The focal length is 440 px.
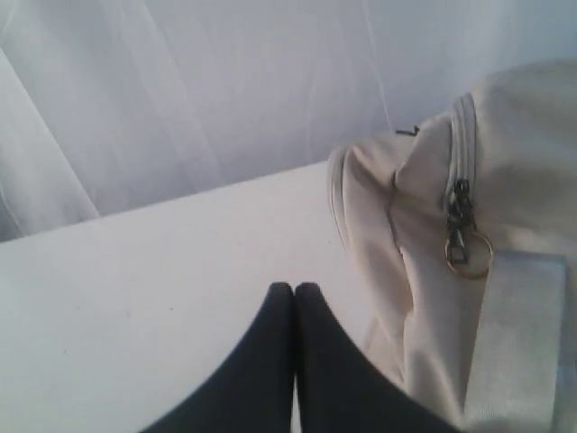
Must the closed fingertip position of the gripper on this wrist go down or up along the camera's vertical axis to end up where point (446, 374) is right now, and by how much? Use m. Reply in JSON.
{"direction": "down", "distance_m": 0.067}

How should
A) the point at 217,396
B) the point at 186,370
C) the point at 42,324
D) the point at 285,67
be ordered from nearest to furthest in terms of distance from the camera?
the point at 217,396
the point at 186,370
the point at 42,324
the point at 285,67

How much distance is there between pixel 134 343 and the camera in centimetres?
47.8

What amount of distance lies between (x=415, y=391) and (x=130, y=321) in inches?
14.34

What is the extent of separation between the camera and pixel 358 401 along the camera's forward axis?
6.6 centimetres

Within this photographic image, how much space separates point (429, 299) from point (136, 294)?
40.3 cm

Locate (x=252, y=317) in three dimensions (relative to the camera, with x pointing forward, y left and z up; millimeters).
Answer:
(463, 36, -127)

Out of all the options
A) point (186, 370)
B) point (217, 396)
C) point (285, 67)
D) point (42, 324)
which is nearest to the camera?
point (217, 396)

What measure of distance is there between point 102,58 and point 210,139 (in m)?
0.219

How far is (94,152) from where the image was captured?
83.3cm

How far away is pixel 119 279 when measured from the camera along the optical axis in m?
0.607

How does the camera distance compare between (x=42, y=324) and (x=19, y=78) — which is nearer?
(x=42, y=324)

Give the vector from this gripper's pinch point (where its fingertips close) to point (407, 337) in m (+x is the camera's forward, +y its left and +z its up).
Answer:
(0.151, -0.071, -0.054)

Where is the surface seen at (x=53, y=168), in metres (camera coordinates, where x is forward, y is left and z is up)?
(0.864, 0.450, 0.054)

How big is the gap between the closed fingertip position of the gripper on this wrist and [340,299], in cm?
34.4

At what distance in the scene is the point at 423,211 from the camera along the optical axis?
324 mm

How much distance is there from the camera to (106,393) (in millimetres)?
423

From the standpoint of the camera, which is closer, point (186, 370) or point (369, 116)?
point (186, 370)

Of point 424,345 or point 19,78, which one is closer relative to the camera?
point 424,345

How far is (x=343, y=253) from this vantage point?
519mm

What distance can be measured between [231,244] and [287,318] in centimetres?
52.0

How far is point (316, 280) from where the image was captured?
1.603 feet

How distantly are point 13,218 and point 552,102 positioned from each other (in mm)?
980

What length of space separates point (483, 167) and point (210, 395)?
27.6 centimetres

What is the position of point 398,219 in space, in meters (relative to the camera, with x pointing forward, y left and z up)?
(0.318, -0.079, -0.017)

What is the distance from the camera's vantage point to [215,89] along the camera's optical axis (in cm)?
76.0

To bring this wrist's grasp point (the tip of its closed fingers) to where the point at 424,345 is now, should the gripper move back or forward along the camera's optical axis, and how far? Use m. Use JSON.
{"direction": "forward", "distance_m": 0.140}
